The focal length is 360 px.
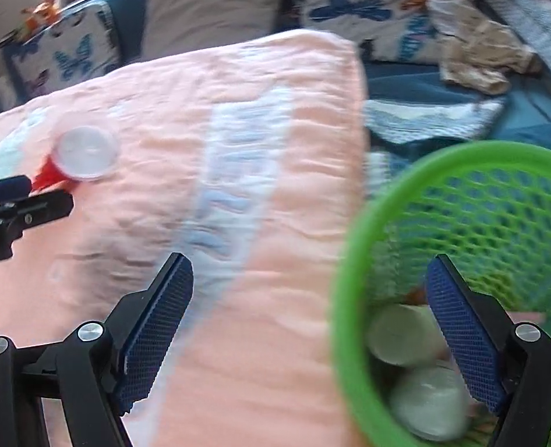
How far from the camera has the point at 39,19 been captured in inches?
45.46

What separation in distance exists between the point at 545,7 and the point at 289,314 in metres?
1.000

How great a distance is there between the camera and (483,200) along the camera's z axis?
0.291 m

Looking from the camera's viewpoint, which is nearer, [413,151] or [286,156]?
[286,156]

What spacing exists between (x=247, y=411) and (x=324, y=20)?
1061mm

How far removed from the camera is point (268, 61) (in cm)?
45.4

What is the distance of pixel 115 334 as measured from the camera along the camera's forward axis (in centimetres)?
8.2

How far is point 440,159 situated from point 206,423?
25.6cm

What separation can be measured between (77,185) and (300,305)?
0.315m

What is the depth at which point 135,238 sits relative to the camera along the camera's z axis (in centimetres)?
31.7

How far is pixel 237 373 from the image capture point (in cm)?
22.3

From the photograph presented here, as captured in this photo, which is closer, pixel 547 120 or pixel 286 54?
pixel 286 54

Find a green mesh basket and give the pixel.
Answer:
(509, 230)

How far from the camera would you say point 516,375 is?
6.3cm

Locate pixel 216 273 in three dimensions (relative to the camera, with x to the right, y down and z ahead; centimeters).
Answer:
(-4.6, 3.9, 27.5)

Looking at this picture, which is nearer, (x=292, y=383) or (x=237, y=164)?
(x=292, y=383)

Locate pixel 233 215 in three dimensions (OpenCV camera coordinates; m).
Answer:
(-0.036, -0.006, 0.307)

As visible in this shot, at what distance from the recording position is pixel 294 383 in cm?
20.9
